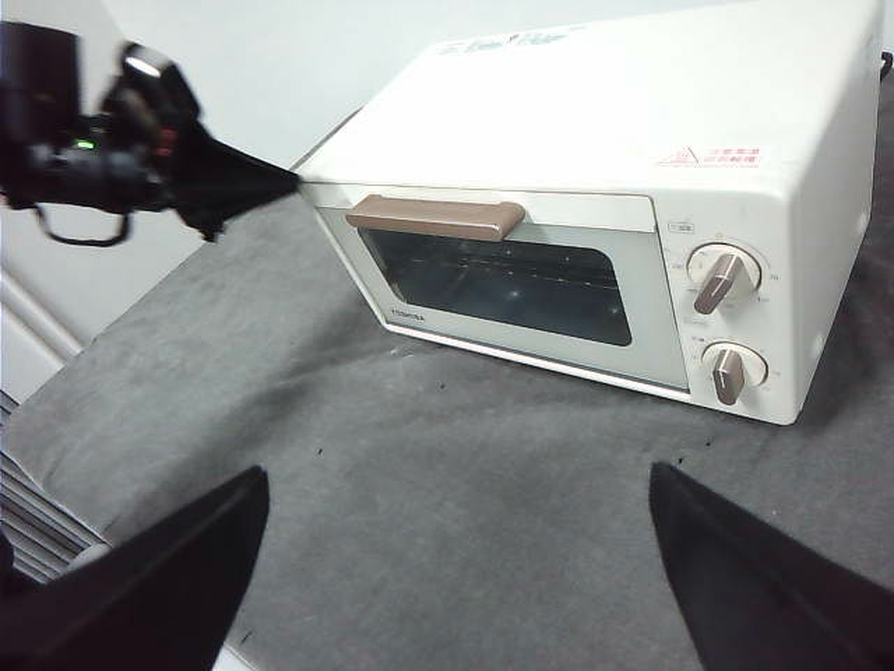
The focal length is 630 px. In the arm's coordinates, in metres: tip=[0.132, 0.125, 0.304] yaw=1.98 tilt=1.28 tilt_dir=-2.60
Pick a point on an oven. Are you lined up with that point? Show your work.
Oven: at (587, 125)
Where the gripper would land if lowered vertically: below the image
Gap right in the image ≈ 0.053 m
Gap up in the image ≈ 0.302 m
Image right, in the arm's axes = (cos(yaw), sin(yaw)) = (cos(1.98), sin(1.98)) = (-0.398, 0.917)
Image up, in the arm's axes = (-sin(yaw), cos(yaw)) = (-0.917, -0.398)
Move = gap right × image right + gap up × image up = 0.053 × (-0.398, 0.917) + 0.302 × (-0.917, -0.398) = (-0.298, -0.072) m
New position = tip + move = (0.132, 0.125) + (-0.298, -0.072) = (-0.166, 0.053) m
Distance to move = √((-0.298)² + (-0.072)²) = 0.307 m
Lined up (within 0.02 m)? 0.307 ≥ 0.02, so no
